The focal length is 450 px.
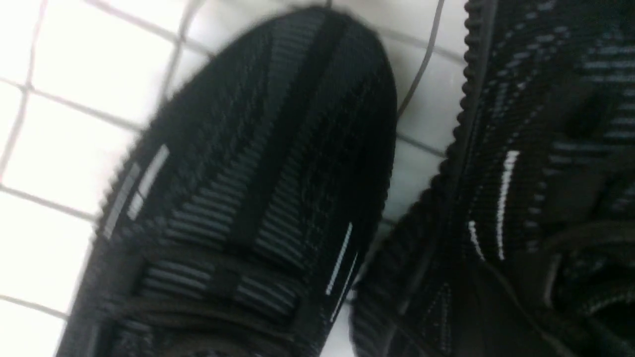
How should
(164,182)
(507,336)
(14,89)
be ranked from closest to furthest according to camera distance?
1. (507,336)
2. (164,182)
3. (14,89)

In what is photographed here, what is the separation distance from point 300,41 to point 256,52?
0.63 inches

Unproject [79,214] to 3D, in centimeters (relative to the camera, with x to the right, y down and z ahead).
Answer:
(-10.1, 1.3, 18.9)

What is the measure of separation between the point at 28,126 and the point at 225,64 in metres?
0.09

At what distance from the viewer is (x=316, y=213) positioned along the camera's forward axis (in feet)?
0.50

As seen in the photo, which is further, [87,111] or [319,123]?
[87,111]

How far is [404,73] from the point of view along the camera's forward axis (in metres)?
0.21

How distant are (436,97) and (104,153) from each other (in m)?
0.15

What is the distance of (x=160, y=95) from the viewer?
0.629 feet

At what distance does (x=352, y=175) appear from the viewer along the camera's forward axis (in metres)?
0.16

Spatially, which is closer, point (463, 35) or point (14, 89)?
point (14, 89)

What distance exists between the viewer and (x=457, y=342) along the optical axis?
109 millimetres

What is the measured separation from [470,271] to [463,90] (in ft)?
0.43

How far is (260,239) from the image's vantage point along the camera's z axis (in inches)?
5.56

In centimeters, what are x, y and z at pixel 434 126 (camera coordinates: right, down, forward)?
(5.6, -2.8, 21.6)

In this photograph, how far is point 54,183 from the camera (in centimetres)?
18.7

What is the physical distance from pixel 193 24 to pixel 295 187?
0.307 ft

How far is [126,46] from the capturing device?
187 mm

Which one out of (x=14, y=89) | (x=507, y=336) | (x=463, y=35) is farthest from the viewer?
(x=463, y=35)

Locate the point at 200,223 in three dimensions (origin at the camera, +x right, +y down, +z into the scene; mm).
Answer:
(-37, 12, 139)

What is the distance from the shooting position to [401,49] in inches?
8.28

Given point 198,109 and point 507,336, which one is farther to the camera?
point 198,109
